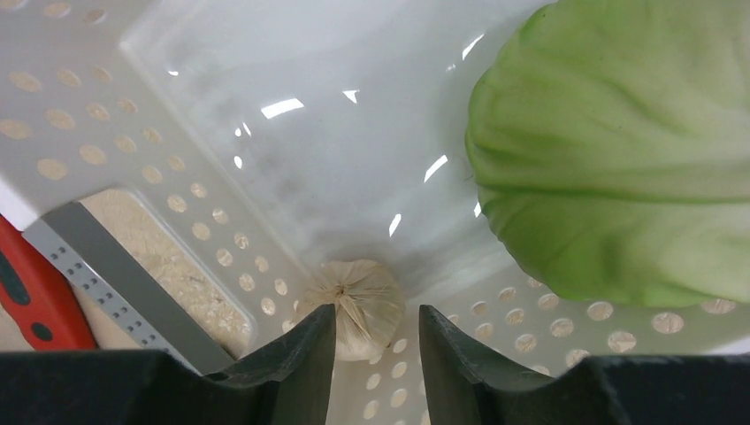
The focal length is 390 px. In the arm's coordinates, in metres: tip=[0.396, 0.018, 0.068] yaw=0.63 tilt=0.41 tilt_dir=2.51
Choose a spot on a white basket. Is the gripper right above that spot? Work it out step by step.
White basket: at (334, 79)
Going straight down, the gripper lands at: (389, 250)
Error right in the picture ≈ -0.025 m
Error up in the picture ≈ 0.083 m
Picture right, in the arm's axes = (cos(yaw), sin(yaw)) = (cos(0.63), sin(0.63)) = (0.808, 0.589)
Picture up, in the arm's axes = (-sin(yaw), cos(yaw)) = (-0.589, 0.808)
Move = error right × picture right + error up × picture up = -0.025 × (0.808, 0.589) + 0.083 × (-0.589, 0.808) = (-0.069, 0.052) m
New position = tip + move = (0.396, 0.018) + (-0.069, 0.052) = (0.327, 0.070) m
Distance to move = √((-0.069)² + 0.052²) = 0.086 m
Lined up (within 0.02 m)? 0.086 ≥ 0.02, so no
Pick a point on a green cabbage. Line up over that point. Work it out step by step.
Green cabbage: at (608, 132)
Going straight down, the gripper lands at: (389, 250)
Error right in the picture ≈ 0.056 m
Error up in the picture ≈ 0.073 m
Picture right, in the arm's axes = (cos(yaw), sin(yaw)) = (cos(0.63), sin(0.63)) = (0.808, 0.589)
Picture up, in the arm's axes = (-sin(yaw), cos(yaw)) = (-0.589, 0.808)
Move = error right × picture right + error up × picture up = 0.056 × (0.808, 0.589) + 0.073 × (-0.589, 0.808) = (0.002, 0.092) m
New position = tip + move = (0.396, 0.018) + (0.002, 0.092) = (0.398, 0.110) m
Distance to move = √(0.002² + 0.092²) = 0.092 m
Lined up before moving (within 0.02 m)? 0.092 ≥ 0.02, so no
